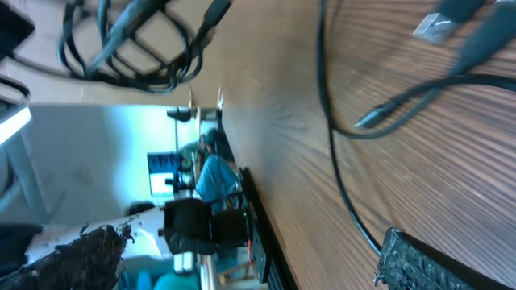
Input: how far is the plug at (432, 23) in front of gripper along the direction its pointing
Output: 95 mm
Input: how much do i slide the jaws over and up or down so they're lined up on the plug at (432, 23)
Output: right by 102 mm, up by 72 mm
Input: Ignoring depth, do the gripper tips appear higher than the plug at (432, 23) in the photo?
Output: no
